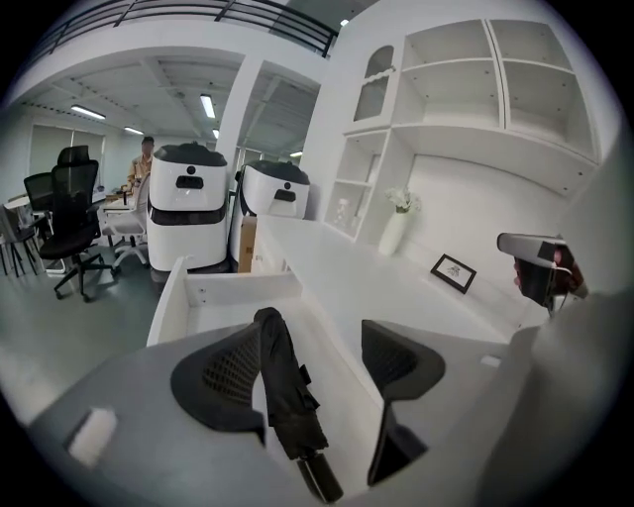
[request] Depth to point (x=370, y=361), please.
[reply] 7.4 centimetres
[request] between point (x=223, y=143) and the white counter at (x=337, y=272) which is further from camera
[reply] point (x=223, y=143)
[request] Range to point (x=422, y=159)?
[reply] 55.5 centimetres
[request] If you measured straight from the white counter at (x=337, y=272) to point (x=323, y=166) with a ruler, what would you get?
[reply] 120.1 centimetres
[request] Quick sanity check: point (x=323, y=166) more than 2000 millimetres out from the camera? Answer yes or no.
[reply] no
